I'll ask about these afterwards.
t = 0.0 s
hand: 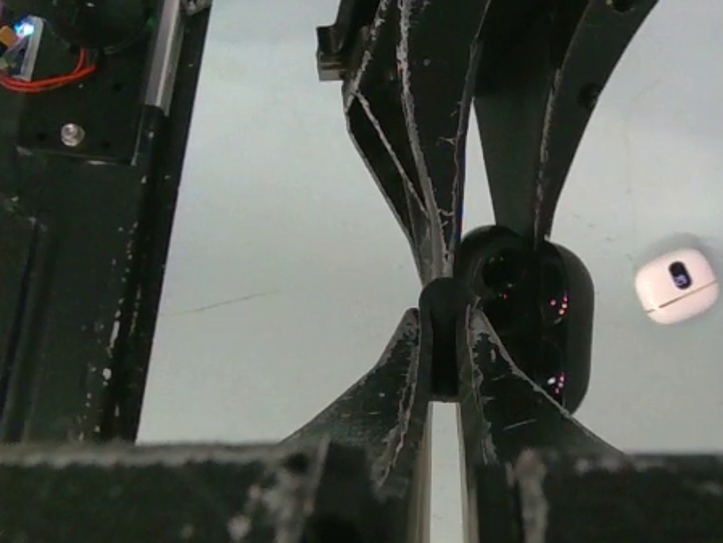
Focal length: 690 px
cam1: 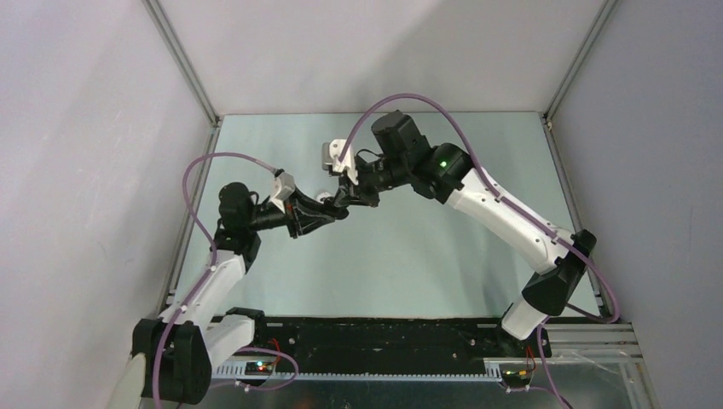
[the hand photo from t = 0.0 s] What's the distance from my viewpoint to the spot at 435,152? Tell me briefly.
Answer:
Looks like 19.6 cm.
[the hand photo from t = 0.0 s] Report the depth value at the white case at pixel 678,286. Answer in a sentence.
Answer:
Its depth is about 43.3 cm.
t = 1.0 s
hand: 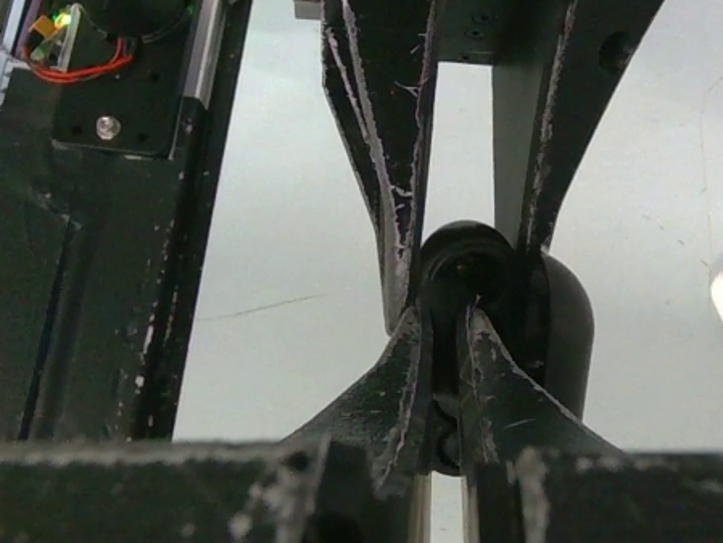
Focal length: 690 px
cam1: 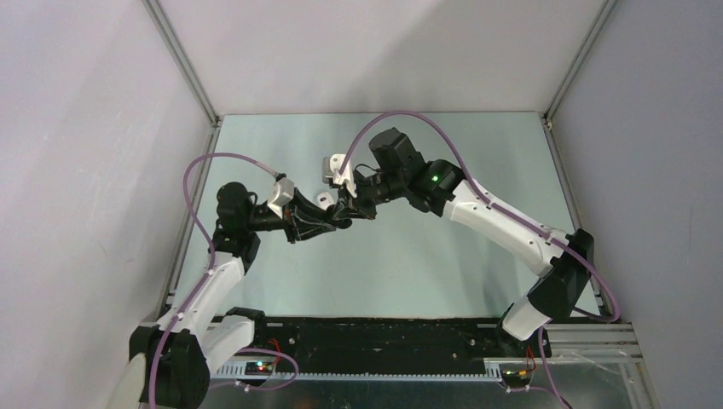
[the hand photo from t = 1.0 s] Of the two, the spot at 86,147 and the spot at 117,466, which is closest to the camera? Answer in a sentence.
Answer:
It's the spot at 117,466.
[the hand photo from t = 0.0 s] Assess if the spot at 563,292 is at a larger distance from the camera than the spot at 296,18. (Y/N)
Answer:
N
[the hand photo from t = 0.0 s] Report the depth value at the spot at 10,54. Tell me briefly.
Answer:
Roughly 47.8 cm from the viewpoint.
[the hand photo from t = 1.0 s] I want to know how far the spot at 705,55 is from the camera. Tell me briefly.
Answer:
About 43.1 cm from the camera.
